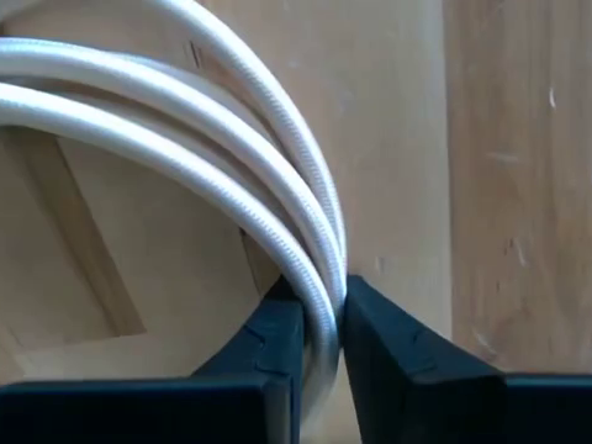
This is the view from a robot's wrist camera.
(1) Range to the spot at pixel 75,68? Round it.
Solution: In camera coordinates, the spot at pixel 75,68 has a depth of 0.07 m.
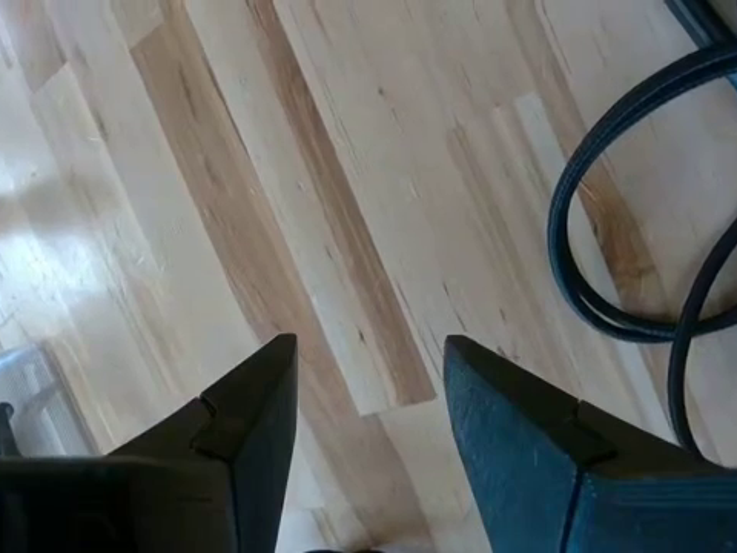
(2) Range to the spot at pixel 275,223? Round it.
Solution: In camera coordinates, the spot at pixel 275,223 has a depth of 0.25 m.
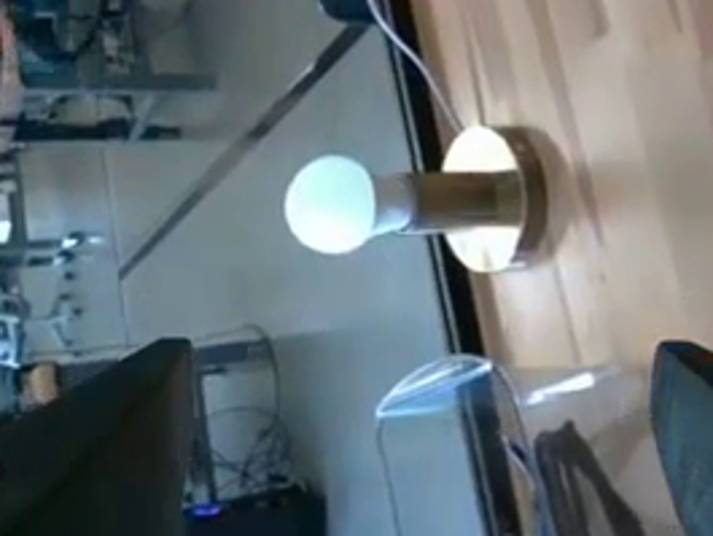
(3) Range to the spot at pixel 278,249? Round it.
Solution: In camera coordinates, the spot at pixel 278,249 has a depth of 3.08 m.
